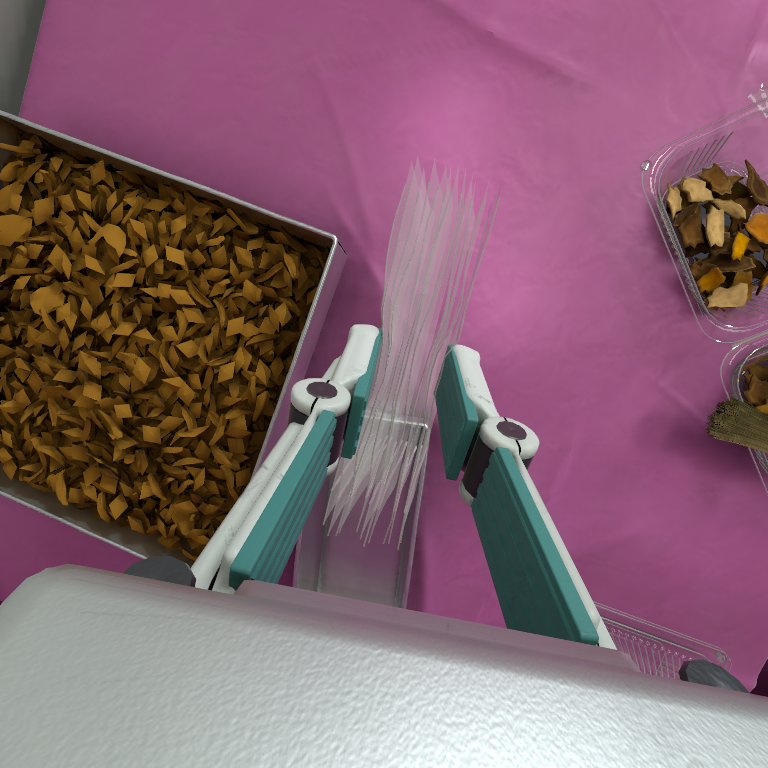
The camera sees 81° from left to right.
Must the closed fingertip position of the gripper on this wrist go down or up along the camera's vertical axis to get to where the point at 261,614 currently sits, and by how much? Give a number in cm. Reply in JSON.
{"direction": "down", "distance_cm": 2.6}

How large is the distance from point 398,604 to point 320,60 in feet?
1.350

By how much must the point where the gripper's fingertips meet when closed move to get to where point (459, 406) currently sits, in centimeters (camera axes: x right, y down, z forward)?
(1.4, 0.8, -3.0)

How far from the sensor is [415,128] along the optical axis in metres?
0.324

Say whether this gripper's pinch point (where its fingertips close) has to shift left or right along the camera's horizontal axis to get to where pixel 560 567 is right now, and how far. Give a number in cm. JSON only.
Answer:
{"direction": "right", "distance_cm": 2.5}

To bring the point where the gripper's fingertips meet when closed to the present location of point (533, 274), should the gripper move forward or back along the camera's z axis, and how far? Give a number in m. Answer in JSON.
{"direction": "forward", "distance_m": 0.151}

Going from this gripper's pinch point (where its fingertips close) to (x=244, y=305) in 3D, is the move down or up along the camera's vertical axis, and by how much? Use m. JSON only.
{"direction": "up", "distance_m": 0.054}

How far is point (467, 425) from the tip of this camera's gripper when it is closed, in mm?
44

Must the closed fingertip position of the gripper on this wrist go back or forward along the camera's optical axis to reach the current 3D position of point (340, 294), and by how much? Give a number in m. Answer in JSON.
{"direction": "forward", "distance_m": 0.171}

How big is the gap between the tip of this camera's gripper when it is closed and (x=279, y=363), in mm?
170

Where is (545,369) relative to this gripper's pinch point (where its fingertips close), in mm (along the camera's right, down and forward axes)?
(109, -10, 156)

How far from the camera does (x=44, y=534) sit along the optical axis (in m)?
0.397

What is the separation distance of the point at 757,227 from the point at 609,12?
0.174 meters

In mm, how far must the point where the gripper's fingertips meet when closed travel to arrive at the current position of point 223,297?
186

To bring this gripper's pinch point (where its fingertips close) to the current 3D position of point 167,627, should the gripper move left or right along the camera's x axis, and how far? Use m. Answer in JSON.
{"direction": "left", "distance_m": 0.031}

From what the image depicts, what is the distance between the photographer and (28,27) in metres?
0.365

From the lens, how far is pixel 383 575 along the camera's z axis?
36.0 cm

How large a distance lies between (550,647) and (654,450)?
1.050 ft

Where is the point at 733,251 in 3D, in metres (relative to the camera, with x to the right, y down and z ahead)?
(0.225, -0.085, 0.288)

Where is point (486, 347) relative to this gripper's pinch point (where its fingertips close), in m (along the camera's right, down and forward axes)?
(0.067, -0.026, 0.160)
